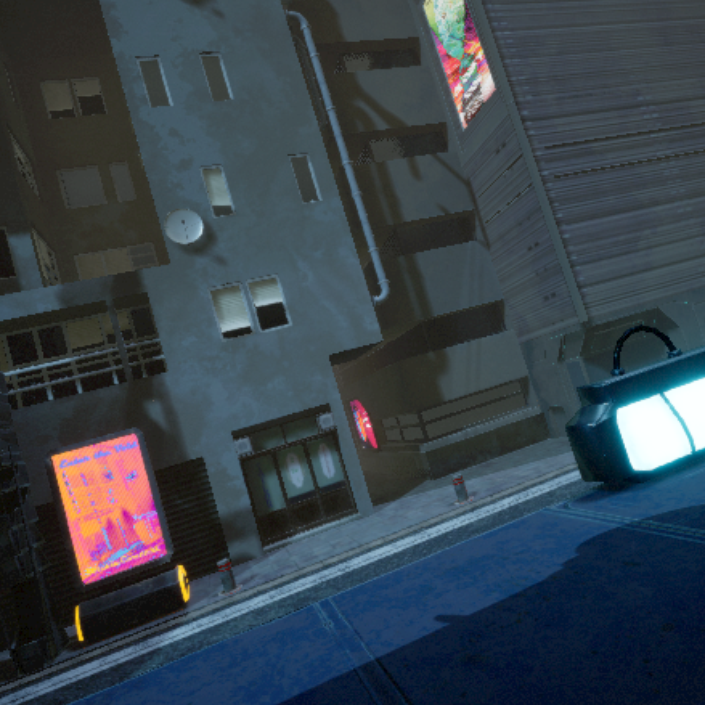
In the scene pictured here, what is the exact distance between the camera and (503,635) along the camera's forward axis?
119 cm

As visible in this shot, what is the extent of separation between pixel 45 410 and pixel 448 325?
427 inches

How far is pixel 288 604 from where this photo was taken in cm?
793

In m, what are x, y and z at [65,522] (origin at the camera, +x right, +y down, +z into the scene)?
(-5.07, 3.02, 9.17)

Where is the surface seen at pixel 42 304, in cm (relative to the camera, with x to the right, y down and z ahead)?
(-669, -103, 1132)

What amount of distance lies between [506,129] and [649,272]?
5.48 meters

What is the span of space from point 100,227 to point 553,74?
14.0 m

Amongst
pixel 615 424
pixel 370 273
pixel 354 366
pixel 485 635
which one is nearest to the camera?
pixel 485 635

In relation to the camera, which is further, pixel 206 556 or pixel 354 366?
pixel 354 366

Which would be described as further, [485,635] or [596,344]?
[596,344]

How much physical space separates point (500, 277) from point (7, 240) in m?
13.4

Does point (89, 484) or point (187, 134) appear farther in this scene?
point (187, 134)

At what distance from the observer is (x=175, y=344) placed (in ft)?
38.9

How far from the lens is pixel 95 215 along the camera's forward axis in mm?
16319

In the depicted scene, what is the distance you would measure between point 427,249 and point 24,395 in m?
11.5

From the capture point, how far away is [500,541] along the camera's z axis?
1825 mm

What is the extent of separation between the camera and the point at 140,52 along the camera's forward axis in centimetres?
1290

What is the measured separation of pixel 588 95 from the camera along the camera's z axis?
14.3 m

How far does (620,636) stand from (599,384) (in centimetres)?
121

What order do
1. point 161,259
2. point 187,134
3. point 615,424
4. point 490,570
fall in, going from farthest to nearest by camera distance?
point 161,259
point 187,134
point 615,424
point 490,570

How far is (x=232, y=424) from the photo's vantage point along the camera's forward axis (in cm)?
1183

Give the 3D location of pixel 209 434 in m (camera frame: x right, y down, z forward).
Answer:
(-3.22, 1.86, 11.67)

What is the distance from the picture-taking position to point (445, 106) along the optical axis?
16466 millimetres
